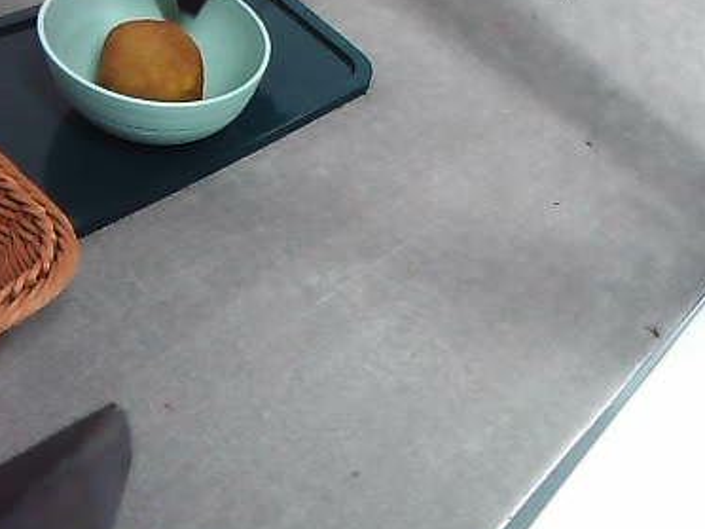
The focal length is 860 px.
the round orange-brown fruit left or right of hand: Left.
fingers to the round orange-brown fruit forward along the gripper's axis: 37.1 centimeters.
